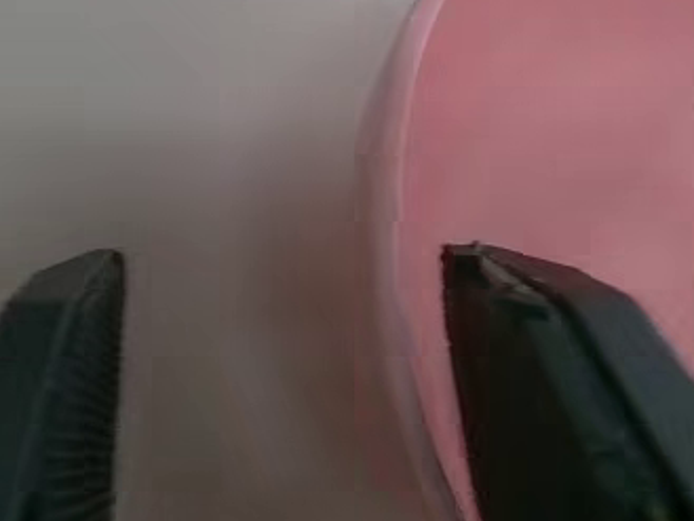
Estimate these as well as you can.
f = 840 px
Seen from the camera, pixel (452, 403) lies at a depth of 97 millimeters.
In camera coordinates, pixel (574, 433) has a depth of 71 millimeters.
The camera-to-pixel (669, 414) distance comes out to 68 millimeters.
